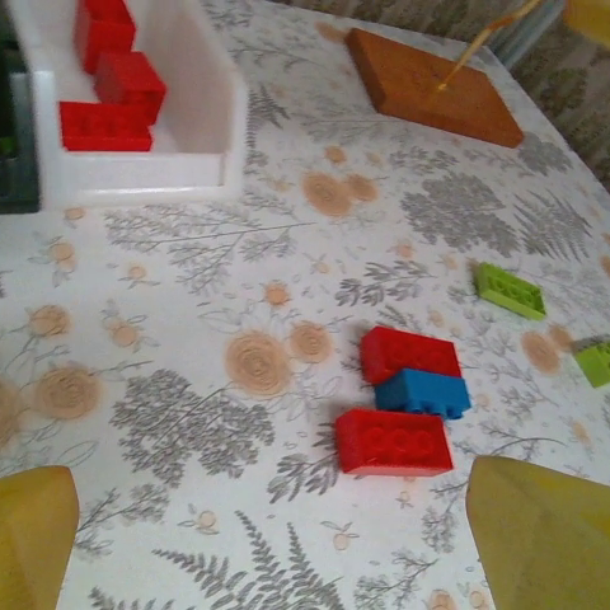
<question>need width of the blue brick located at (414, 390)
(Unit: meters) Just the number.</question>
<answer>0.024</answer>
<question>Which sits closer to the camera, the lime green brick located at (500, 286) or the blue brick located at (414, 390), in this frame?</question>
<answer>blue brick</answer>
